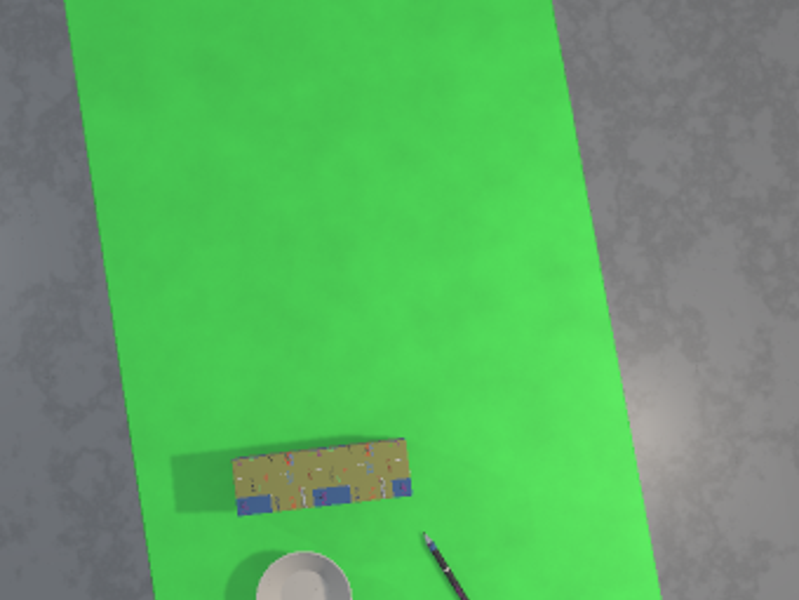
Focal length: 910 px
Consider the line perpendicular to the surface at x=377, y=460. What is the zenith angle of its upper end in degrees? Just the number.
0
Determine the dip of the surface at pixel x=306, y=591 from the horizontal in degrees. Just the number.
0
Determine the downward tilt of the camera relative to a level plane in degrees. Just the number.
82
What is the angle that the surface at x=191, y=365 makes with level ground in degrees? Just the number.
0
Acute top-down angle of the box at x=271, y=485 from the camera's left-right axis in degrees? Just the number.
7
